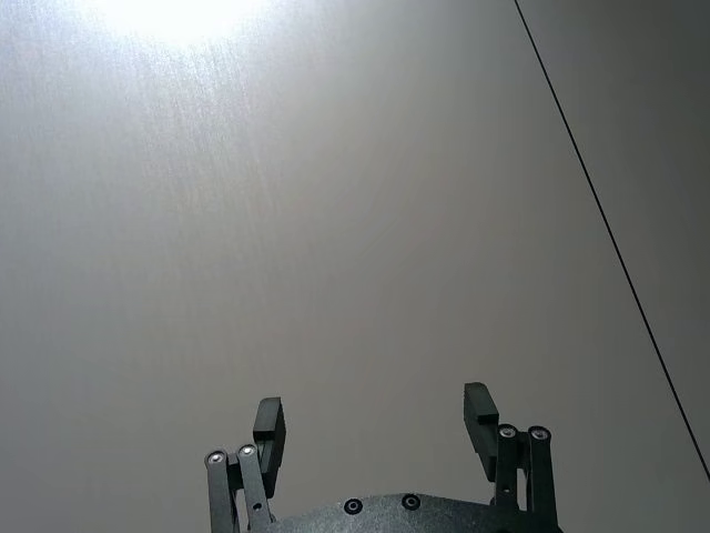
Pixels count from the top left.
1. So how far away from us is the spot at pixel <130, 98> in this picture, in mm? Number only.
396
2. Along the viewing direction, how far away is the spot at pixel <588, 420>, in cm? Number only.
43.0
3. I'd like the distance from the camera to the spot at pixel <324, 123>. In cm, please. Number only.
40.6
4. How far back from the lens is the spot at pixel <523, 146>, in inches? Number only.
18.7
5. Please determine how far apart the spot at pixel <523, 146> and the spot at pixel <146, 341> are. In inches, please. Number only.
16.5
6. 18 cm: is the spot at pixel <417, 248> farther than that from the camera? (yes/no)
Yes
